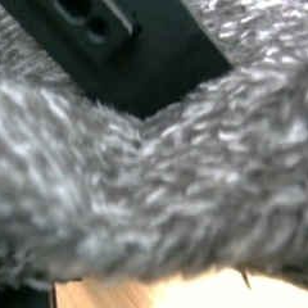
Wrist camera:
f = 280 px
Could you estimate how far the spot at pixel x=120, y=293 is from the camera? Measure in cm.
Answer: Estimated at 15.1 cm.
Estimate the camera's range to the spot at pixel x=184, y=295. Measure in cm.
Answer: Roughly 15.7 cm.
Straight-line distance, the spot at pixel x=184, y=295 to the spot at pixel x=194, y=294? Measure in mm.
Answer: Straight line: 6 mm.
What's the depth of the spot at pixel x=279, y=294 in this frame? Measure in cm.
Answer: 17.0 cm or so.
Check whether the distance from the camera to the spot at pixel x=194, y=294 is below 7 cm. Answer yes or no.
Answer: no
